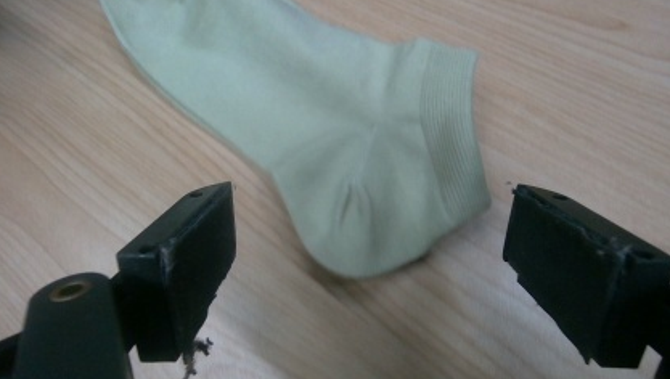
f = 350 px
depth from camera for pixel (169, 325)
Around 0.066 meters.

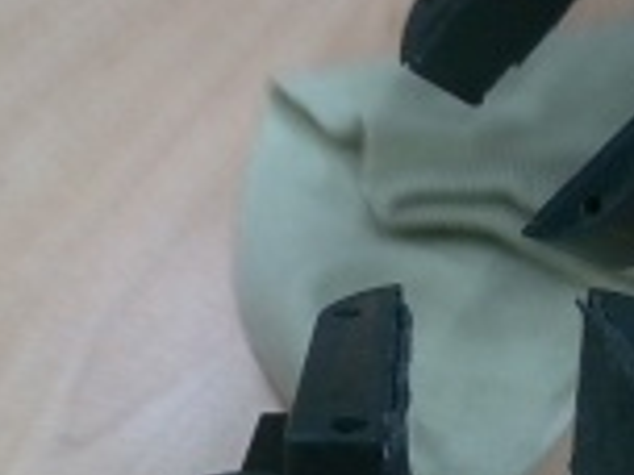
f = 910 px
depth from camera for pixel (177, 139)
Around 0.201 meters.

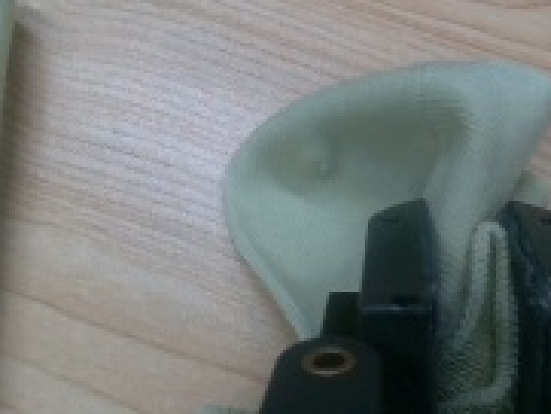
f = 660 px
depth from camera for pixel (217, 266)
Around 0.118 meters.

